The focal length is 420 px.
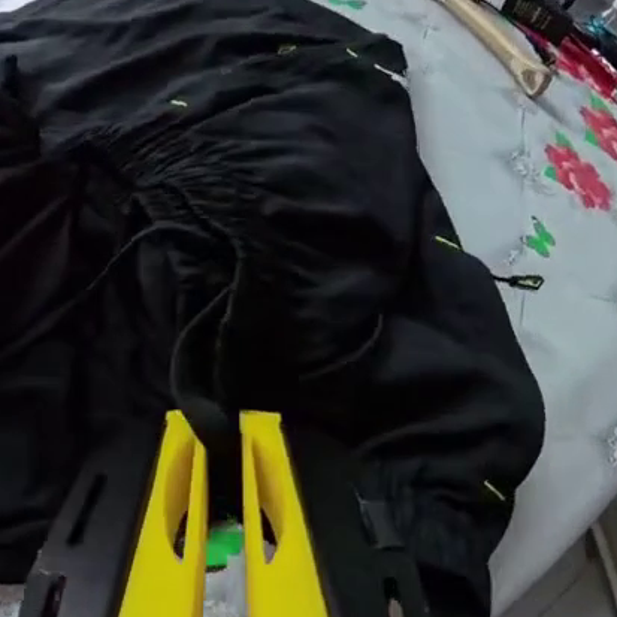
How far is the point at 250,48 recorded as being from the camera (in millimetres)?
364

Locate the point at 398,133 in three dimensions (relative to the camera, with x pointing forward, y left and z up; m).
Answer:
(0.337, -0.076, 0.141)

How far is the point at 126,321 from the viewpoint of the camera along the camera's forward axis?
0.247 meters

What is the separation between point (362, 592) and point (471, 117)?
1.430ft

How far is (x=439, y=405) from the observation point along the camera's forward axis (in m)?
0.242

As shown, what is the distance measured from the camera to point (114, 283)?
25.2cm

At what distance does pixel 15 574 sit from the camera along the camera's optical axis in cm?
15.8

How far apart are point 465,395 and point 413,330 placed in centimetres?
4.9

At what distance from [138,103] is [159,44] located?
79 millimetres

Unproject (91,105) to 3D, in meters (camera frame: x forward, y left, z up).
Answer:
(0.310, 0.166, 0.181)

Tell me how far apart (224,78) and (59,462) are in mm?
317

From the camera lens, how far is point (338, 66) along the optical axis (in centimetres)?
35.6

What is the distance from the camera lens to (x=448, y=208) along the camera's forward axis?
0.335 m

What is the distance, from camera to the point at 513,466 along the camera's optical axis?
22.4 cm

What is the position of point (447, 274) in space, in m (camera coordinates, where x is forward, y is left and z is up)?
(0.290, -0.095, 0.026)

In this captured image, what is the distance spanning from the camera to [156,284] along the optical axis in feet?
0.795
